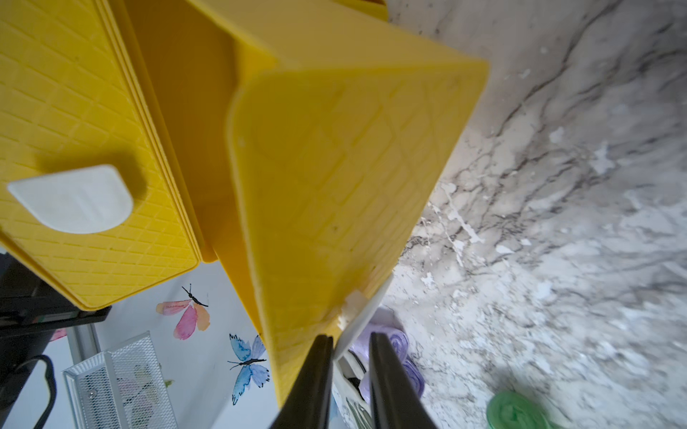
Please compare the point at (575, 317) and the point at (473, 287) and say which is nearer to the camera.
point at (575, 317)
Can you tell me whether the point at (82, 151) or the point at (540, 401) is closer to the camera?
point at (82, 151)
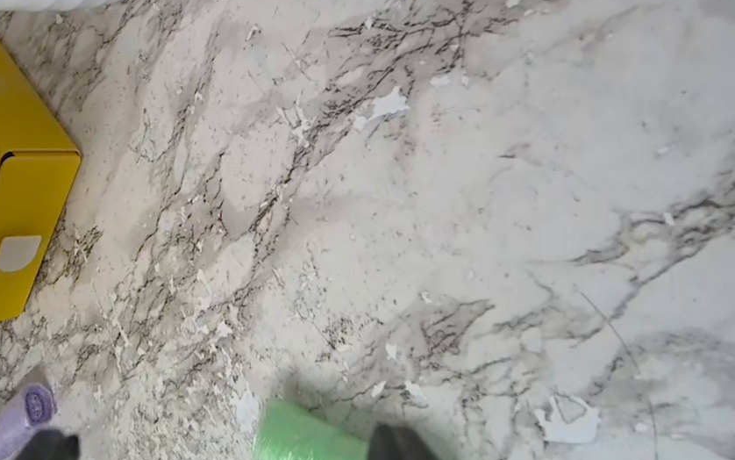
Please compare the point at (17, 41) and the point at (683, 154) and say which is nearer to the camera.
point at (683, 154)
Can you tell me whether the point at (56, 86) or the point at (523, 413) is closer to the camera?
point at (523, 413)
